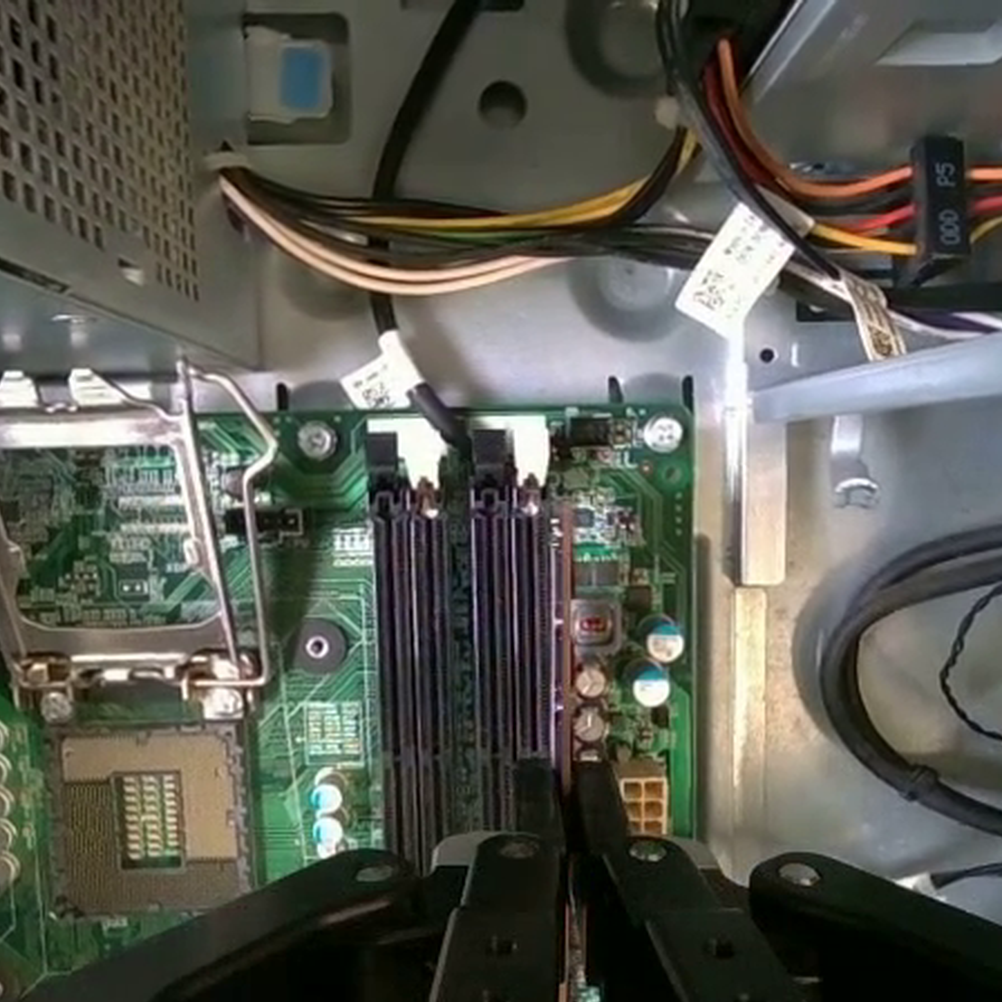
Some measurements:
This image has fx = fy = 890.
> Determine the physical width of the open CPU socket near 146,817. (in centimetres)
4.0cm
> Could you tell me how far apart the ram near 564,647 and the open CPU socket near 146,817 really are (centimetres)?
9.8cm
